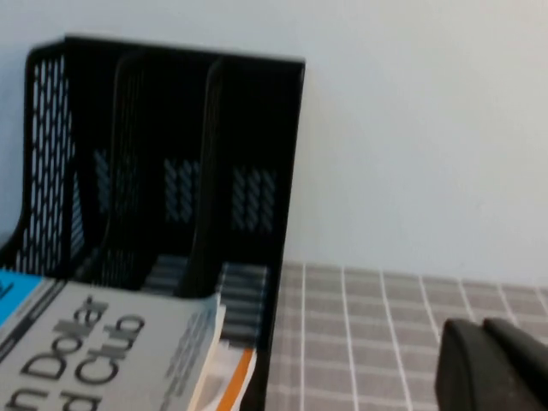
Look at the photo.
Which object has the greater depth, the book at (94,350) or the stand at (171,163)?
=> the stand
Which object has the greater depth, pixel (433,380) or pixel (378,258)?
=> pixel (378,258)
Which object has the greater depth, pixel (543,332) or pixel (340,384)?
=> pixel (543,332)
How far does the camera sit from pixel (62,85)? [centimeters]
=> around 51.5cm
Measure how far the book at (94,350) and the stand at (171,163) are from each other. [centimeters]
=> around 29.7cm
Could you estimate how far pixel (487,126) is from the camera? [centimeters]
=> around 54.3cm
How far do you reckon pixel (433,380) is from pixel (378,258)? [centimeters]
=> around 17.4cm
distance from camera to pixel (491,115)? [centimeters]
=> around 53.8cm
